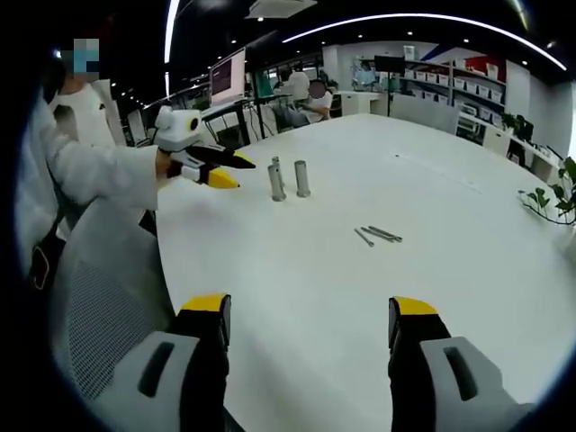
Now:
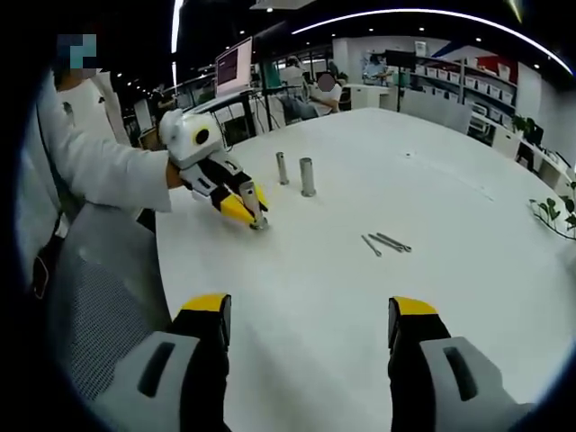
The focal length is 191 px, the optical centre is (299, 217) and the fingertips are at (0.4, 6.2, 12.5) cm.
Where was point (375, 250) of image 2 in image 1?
[368, 241]
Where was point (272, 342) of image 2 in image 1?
[269, 341]
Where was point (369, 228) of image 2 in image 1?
[362, 222]
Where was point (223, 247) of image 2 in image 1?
[222, 246]
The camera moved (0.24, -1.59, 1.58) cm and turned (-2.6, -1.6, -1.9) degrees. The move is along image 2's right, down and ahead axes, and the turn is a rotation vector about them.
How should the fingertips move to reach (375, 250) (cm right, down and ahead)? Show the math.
Match in image 1: (368, 241)
Lens distortion: small
Corrected for the turn = (368, 241) rotated by (2.6, 1.6, 1.9) degrees = (373, 235)
Shift in y = 235 - 250 = -15 px
Pixels from centre = 235 - 217 = 18 px
Depth = (focal length × move down - pixels from centre × move ahead) / shift = (191 × (-1.59) - 18 × 1.58) / (-15) = (-303.69 - 28.44) / (-15) = -332.13 / (-15) = 22.1 cm
Right of the camera ≈ 9.5 cm
Down from the camera ≈ 4.0 cm
From the fingertips = (right, down, depth) - fingertips = (9.5, 4.0, 22.1) - (0.4, 6.2, 12.5) = (9.1, -2.2, 9.6) cm
Between the fingers? no
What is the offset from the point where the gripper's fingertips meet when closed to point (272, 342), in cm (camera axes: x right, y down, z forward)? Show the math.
Match in image 1: (269, 341)
Lens distortion: too large to triangulate
Depth by eye ≈ 15.6 cm
Right of the camera ≈ -2.6 cm
Down from the camera ≈ 12.2 cm
From the fingertips = (right, down, depth) - fingertips = (-2.6, 12.2, 15.6) - (0.4, 6.2, 12.5) = (-3.0, 6.0, 3.1) cm
Between the fingers? no
